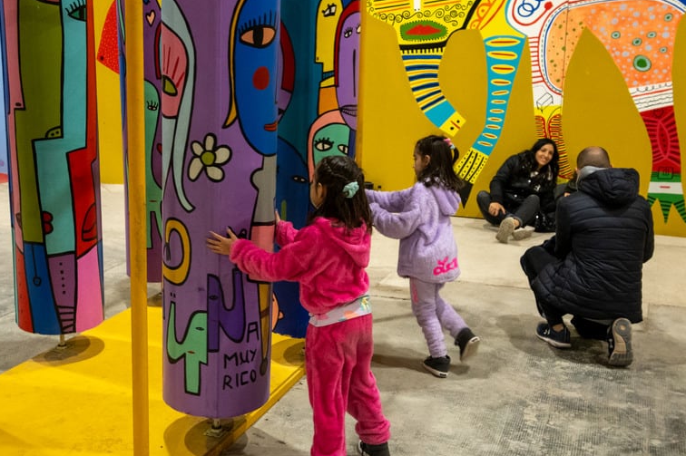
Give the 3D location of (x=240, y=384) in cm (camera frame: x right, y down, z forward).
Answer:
(-45, 67, 362)

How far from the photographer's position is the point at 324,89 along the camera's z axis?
4.40m

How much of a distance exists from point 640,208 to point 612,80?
3.38 meters

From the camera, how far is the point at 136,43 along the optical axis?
281 cm

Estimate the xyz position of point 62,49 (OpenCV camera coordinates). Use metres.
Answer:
(-1.44, -0.92, 4.15)

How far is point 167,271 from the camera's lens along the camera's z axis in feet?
11.5

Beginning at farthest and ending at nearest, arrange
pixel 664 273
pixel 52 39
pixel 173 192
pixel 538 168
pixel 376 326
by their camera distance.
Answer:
1. pixel 538 168
2. pixel 664 273
3. pixel 376 326
4. pixel 52 39
5. pixel 173 192

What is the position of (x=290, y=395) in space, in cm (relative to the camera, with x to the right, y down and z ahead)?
(-28, 89, 450)

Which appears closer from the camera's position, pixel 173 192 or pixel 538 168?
pixel 173 192

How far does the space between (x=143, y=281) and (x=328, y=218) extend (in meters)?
0.81

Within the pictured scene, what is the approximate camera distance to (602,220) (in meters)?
4.93

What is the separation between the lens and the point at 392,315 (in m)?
5.82

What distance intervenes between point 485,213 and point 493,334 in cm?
296

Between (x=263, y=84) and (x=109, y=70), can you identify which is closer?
(x=263, y=84)

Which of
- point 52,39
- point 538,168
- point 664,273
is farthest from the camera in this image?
point 538,168

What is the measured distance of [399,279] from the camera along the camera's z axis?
21.3 feet

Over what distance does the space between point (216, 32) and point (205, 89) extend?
230 mm

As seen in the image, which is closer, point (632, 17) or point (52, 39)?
point (52, 39)

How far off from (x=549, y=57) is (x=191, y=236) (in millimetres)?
5611

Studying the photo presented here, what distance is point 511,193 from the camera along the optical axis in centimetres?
828

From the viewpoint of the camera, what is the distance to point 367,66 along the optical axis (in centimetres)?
862

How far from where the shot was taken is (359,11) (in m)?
4.47

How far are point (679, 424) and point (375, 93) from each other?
5.04 meters
